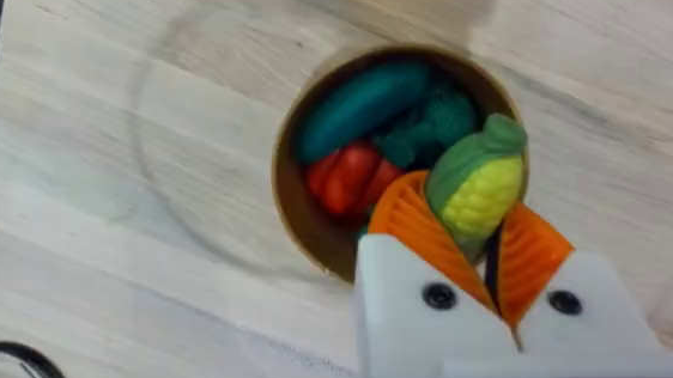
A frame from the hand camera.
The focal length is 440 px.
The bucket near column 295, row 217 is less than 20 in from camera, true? Yes
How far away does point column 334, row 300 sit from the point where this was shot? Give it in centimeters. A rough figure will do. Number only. 36
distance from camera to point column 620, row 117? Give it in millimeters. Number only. 327
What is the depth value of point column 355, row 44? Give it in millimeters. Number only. 330
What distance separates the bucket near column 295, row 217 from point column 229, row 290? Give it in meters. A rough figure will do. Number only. 0.13
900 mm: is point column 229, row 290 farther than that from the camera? No
